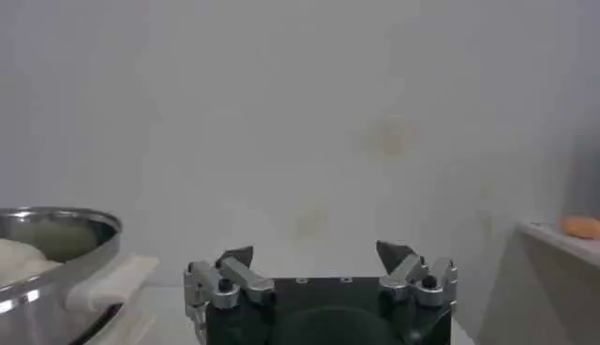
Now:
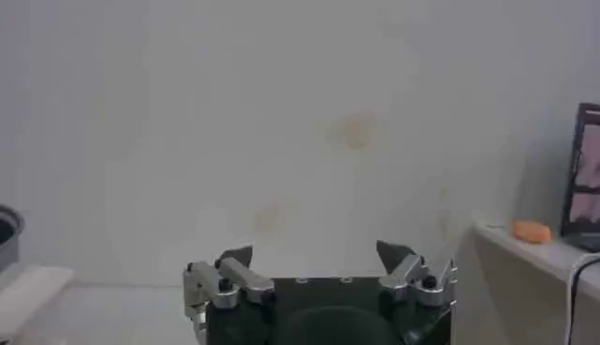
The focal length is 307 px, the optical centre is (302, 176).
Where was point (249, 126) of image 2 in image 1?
[291, 139]
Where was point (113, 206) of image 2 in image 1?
[179, 216]
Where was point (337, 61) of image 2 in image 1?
[367, 74]
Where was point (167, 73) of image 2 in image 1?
[219, 99]
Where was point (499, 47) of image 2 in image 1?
[531, 44]
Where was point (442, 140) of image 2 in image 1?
[478, 140]
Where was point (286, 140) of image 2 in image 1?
[324, 150]
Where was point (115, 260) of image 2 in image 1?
[181, 263]
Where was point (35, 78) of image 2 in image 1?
[117, 113]
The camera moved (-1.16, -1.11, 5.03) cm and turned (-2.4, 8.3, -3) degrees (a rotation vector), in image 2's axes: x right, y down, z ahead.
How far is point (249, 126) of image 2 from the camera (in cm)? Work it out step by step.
In image 1: (291, 139)
Lens distortion: small
Without the rotation = (291, 139) rotated by (2.4, -8.3, 3) degrees = (248, 123)
Disparity in y = 123 − 126 = -3 px, too small to triangulate
Estimated depth ≈ 54.8 cm
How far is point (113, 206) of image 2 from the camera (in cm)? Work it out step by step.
In image 1: (179, 216)
Lens distortion: small
Without the rotation = (179, 216) rotated by (2.4, -8.3, 3) degrees = (123, 197)
Disparity in x = 123 − 113 = 10 px
Pixels from centre = 123 − 302 = -179 px
Depth = (focal length × move right − pixels from centre × move ahead) / disparity = (307 × (-1.16) − (-179) × 5.03) / 10 = (-356.12 − (-900.37)) / 10 = 544.25 / 10 = 54.4 cm
